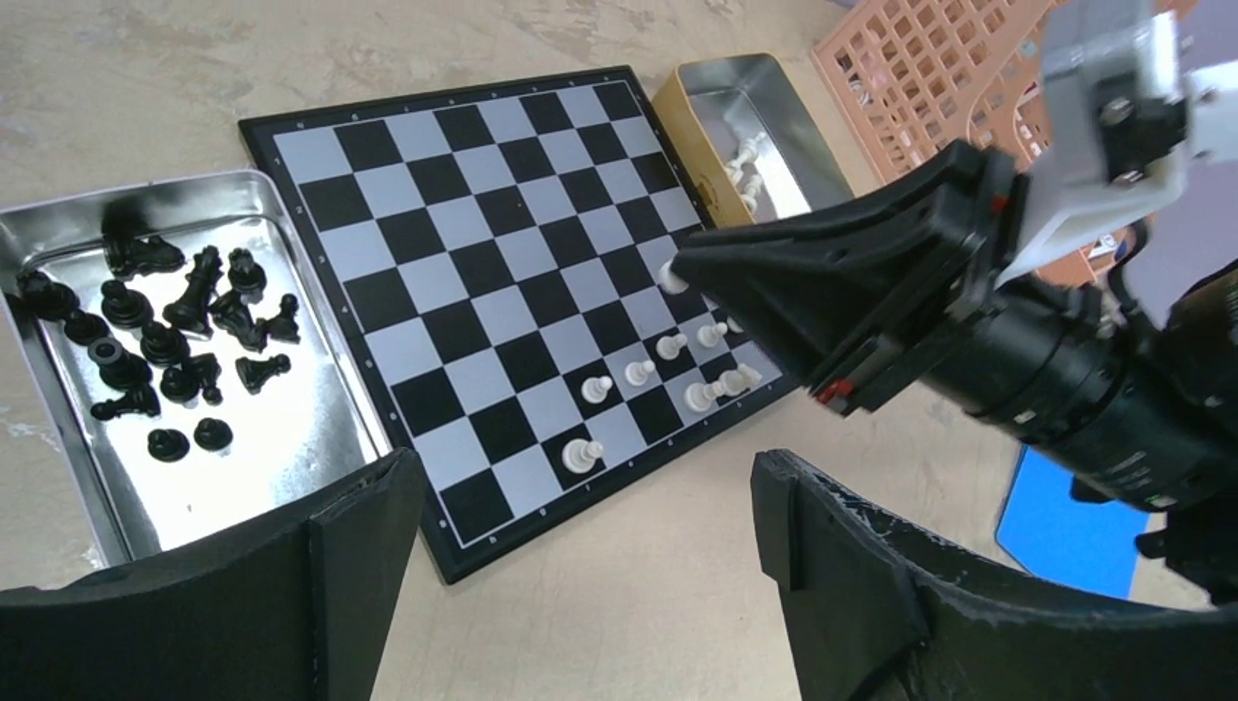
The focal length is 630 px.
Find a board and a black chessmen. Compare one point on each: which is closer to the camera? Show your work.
Board: pixel (497, 208), depth ≈ 40.1 cm
Black chessmen: pixel (126, 305), depth ≈ 29.8 cm
Compare the depths: 29.8 < 40.1
Answer: black chessmen
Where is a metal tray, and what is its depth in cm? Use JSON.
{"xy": [307, 430], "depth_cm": 32.8}
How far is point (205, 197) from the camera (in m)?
0.320
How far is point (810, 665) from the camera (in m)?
0.110
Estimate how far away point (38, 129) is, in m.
0.320
